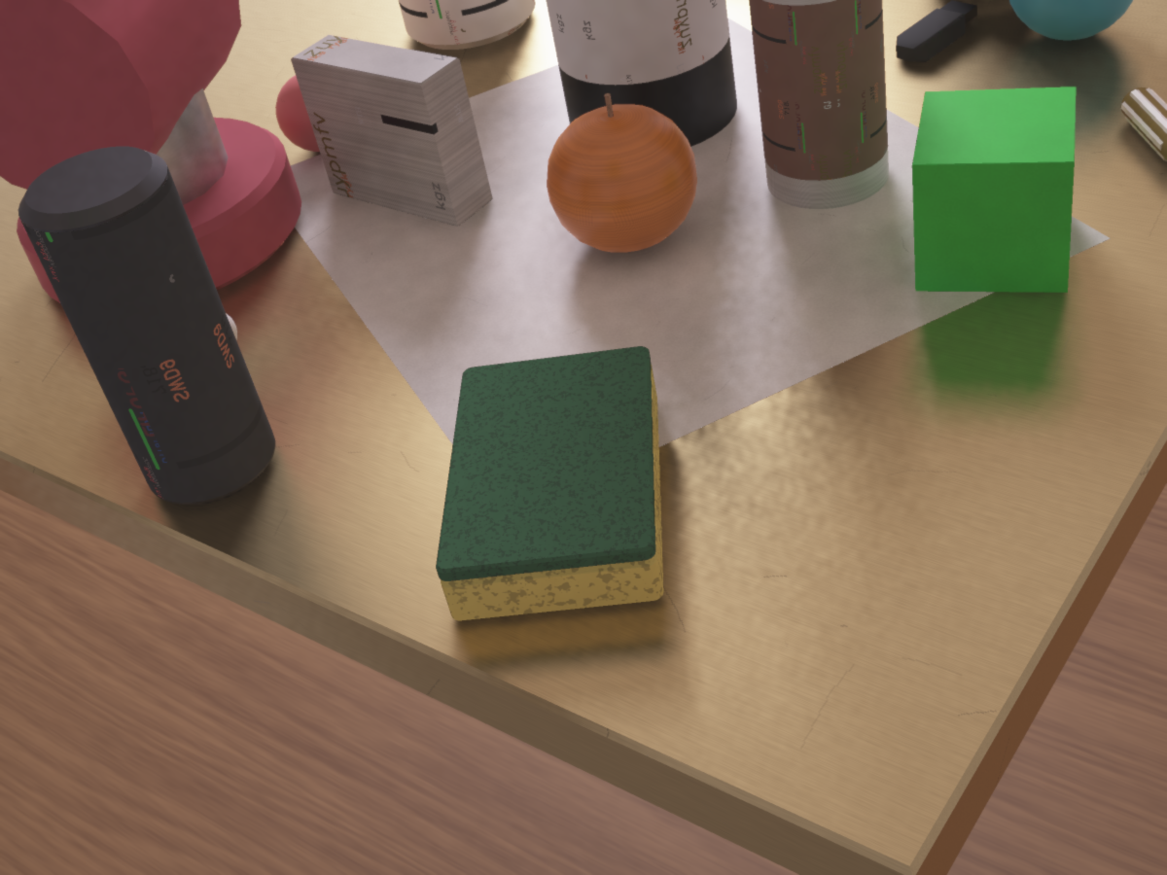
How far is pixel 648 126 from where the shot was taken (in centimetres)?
62.3

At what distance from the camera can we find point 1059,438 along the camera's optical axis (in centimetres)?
51.6

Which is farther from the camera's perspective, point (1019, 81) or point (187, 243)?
point (1019, 81)

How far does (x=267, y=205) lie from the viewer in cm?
69.6

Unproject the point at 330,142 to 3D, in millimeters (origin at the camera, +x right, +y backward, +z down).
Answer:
(-126, -722, -147)

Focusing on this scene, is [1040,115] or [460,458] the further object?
[1040,115]

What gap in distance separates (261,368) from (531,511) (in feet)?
0.65

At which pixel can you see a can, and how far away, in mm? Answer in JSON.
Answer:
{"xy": [150, 321], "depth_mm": 512}

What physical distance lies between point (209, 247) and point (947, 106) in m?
0.34

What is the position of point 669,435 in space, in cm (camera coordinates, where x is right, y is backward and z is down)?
(3.3, -55.4, -0.1)

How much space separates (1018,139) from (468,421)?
0.24m

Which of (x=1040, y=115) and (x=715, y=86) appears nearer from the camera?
(x=1040, y=115)

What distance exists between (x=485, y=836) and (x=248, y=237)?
856 millimetres

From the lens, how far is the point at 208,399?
1.771 feet

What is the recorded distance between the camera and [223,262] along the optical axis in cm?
68.4

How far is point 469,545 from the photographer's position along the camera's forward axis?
0.49 meters

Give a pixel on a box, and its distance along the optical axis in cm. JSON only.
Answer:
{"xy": [394, 127], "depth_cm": 68.4}

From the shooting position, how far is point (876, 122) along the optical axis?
0.64 metres

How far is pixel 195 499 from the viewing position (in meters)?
0.56
